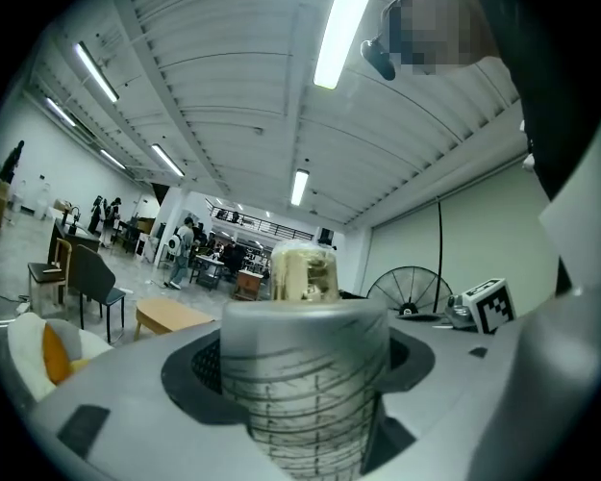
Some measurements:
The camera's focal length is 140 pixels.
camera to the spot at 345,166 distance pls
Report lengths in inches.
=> 85.7 inches
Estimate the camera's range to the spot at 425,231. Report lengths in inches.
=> 69.6 inches
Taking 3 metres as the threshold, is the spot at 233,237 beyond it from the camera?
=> yes
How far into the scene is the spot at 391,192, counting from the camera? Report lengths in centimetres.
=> 237.0 centimetres
